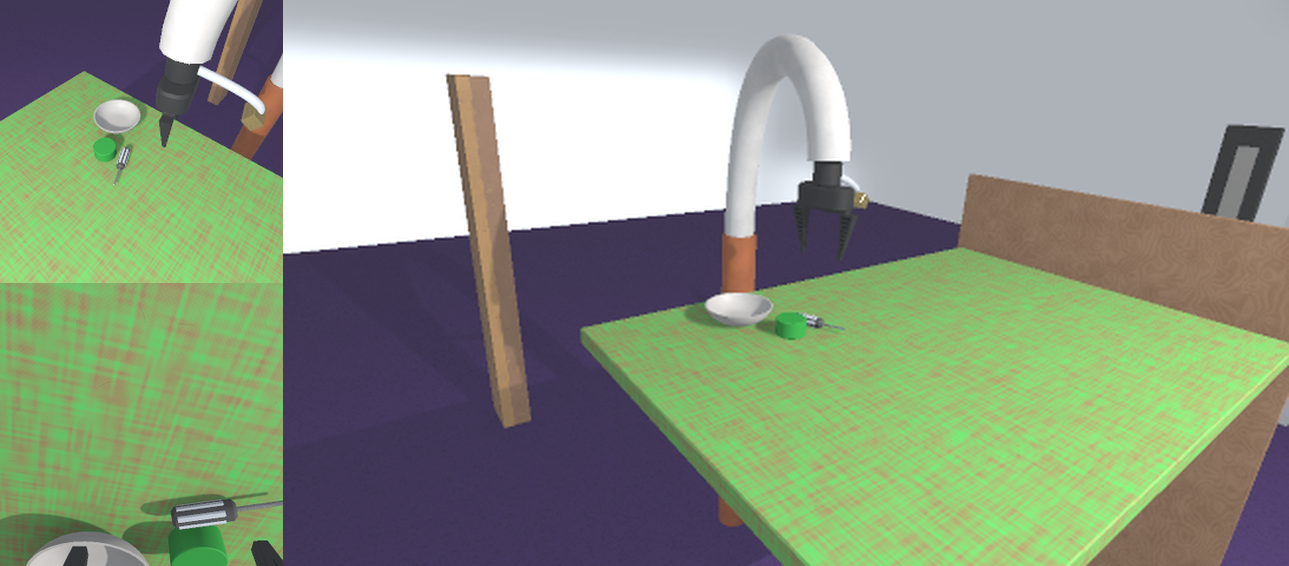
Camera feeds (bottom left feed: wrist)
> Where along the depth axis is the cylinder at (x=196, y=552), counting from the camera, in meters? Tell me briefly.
0.252 m or so.
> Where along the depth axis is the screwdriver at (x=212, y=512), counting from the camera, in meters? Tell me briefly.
0.243 m or so.
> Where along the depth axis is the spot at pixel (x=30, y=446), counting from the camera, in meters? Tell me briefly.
0.222 m or so.
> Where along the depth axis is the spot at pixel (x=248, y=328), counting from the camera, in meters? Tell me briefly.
0.176 m or so.
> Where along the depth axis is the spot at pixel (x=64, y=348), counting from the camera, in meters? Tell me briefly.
0.181 m or so.
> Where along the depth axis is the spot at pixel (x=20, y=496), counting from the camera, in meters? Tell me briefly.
0.252 m or so.
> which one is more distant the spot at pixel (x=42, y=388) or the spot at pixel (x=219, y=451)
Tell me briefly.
The spot at pixel (x=219, y=451), by depth.
